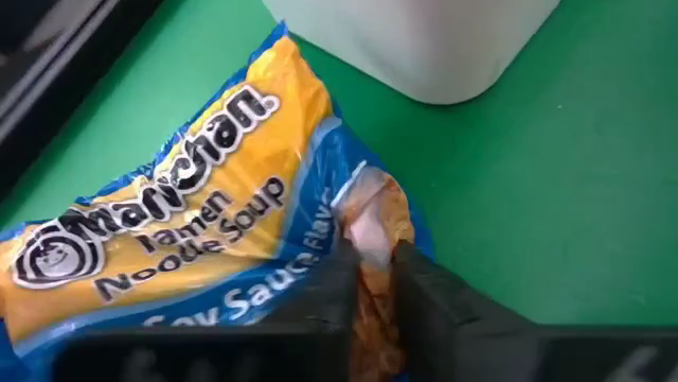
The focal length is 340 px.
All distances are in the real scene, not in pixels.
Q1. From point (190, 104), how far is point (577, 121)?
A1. Roughly 16.2 cm.

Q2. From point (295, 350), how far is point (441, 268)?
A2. Roughly 5.6 cm.

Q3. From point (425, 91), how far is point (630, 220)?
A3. Roughly 7.7 cm.

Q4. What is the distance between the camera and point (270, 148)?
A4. The camera is 10.1 cm from point (270, 148).

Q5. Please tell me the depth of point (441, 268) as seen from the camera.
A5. 8.4 cm from the camera.

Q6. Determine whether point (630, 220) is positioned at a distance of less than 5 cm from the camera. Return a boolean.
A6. false

